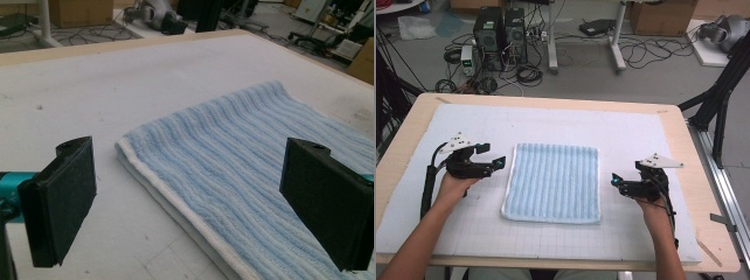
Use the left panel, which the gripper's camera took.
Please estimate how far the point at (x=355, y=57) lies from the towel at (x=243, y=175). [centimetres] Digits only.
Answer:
310
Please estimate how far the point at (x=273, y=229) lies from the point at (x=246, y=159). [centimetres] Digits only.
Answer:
7
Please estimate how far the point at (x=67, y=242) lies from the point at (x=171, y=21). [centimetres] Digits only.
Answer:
247
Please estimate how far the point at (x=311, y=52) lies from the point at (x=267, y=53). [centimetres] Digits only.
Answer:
306
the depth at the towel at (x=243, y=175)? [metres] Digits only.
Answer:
0.22
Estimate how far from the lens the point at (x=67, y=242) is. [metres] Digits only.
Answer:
0.07
